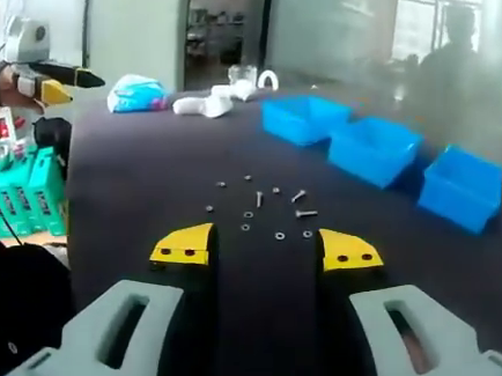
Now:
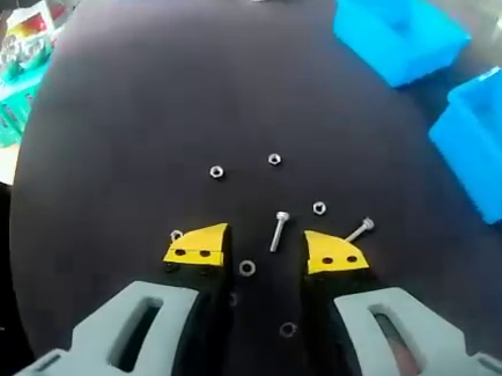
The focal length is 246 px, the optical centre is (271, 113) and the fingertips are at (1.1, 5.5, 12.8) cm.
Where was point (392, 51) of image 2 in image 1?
[299, 128]
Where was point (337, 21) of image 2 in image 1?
[264, 121]
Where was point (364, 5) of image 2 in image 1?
[280, 107]
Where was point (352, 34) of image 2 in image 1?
[274, 125]
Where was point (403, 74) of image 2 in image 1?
[307, 138]
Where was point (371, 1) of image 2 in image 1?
[285, 104]
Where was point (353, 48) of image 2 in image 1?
[276, 133]
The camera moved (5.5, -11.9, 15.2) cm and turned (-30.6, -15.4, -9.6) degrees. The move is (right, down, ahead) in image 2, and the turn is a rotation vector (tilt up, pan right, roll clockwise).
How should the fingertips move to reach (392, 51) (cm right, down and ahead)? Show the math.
Match in image 1: (299, 128)
Lens distortion: too large to triangulate
Estimated depth ≈ 21.0 cm
Right of the camera ≈ 11.6 cm
Down from the camera ≈ -6.0 cm
From the fingertips = (right, down, depth) - fingertips = (11.6, -6.0, 21.0) - (1.1, 5.5, 12.8) = (10.5, -11.5, 8.2) cm
Would closing now pinch that exact spot? no
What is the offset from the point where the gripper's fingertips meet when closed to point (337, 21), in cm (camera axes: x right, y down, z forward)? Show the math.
Match in image 1: (264, 121)
Lens distortion: too large to triangulate
Estimated depth ≈ 26.8 cm
Right of the camera ≈ 7.7 cm
Down from the camera ≈ -10.9 cm
From the fingertips = (right, down, depth) - fingertips = (7.7, -10.9, 26.8) - (1.1, 5.5, 12.8) = (6.6, -16.4, 14.0) cm
Would closing now pinch that exact spot? no
